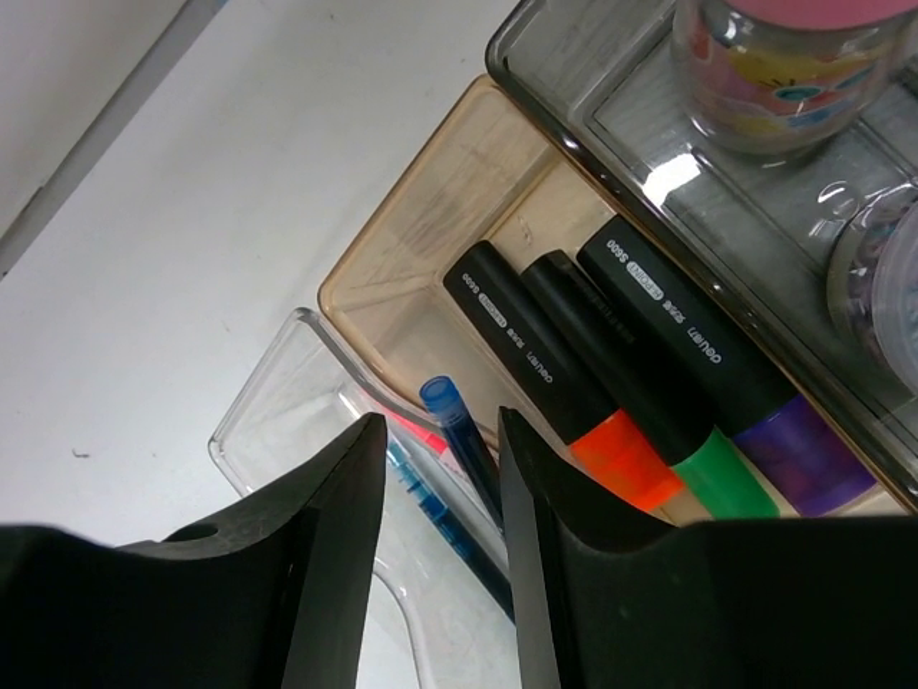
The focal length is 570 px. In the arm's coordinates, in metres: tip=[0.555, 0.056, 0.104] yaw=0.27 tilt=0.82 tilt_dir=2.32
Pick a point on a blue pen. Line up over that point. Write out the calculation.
Blue pen: pixel (441, 398)
Spot straight below the gripper: (449, 417)
Error right in the picture ~ -0.002 m
Error up in the picture ~ 0.006 m
Picture right, in the arm's axes = (cos(yaw), sin(yaw)) = (cos(0.27), sin(0.27)) = (0.964, 0.267)
Picture up, in the arm's axes = (-sin(yaw), cos(yaw)) = (-0.267, 0.964)
Move = error right * picture right + error up * picture up = -0.002 * (0.964, 0.267) + 0.006 * (-0.267, 0.964) = (-0.004, 0.005) m
Target = tip + move = (0.555, 0.056) + (-0.004, 0.005) = (0.551, 0.061) m
Length of the move = sqrt((-0.004)**2 + 0.005**2) = 0.006 m
Lined up before the move (within 0.02 m)? 0.006 < 0.02, so yes
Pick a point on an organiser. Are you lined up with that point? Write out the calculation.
Organiser: pixel (753, 226)
Spot straight below the gripper: (449, 417)
Error right in the picture ~ 0.071 m
Error up in the picture ~ 0.051 m
Picture right, in the arm's axes = (cos(yaw), sin(yaw)) = (cos(0.27), sin(0.27)) = (0.964, 0.267)
Picture up, in the arm's axes = (-sin(yaw), cos(yaw)) = (-0.267, 0.964)
Move = error right * picture right + error up * picture up = 0.071 * (0.964, 0.267) + 0.051 * (-0.267, 0.964) = (0.055, 0.068) m
Target = tip + move = (0.555, 0.056) + (0.055, 0.068) = (0.610, 0.124) m
Length of the move = sqrt(0.055**2 + 0.068**2) = 0.087 m
Lined up (within 0.02 m)? 0.087 >= 0.02, so no
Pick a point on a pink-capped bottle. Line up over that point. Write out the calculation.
Pink-capped bottle: pixel (779, 75)
Spot straight below the gripper: (449, 417)
Error right in the picture ~ 0.073 m
Error up in the picture ~ 0.073 m
Picture right, in the arm's axes = (cos(yaw), sin(yaw)) = (cos(0.27), sin(0.27)) = (0.964, 0.267)
Picture up, in the arm's axes = (-sin(yaw), cos(yaw)) = (-0.267, 0.964)
Move = error right * picture right + error up * picture up = 0.073 * (0.964, 0.267) + 0.073 * (-0.267, 0.964) = (0.051, 0.090) m
Target = tip + move = (0.555, 0.056) + (0.051, 0.090) = (0.606, 0.146) m
Length of the move = sqrt(0.051**2 + 0.090**2) = 0.103 m
Lined up before the move (within 0.02 m)? 0.103 >= 0.02, so no
